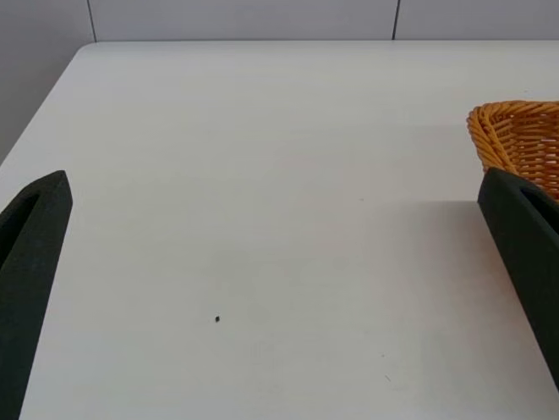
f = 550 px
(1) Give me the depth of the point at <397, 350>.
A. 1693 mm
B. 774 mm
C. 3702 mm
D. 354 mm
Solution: D. 354 mm
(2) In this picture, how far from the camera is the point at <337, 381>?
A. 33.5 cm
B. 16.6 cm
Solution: A. 33.5 cm
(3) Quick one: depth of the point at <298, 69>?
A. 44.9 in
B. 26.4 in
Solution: B. 26.4 in
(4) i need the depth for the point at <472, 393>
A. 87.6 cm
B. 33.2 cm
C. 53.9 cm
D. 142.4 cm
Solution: B. 33.2 cm
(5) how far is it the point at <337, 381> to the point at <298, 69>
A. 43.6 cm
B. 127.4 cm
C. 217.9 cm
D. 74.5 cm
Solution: A. 43.6 cm
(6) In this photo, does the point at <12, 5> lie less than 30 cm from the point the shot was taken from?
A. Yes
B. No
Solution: B. No
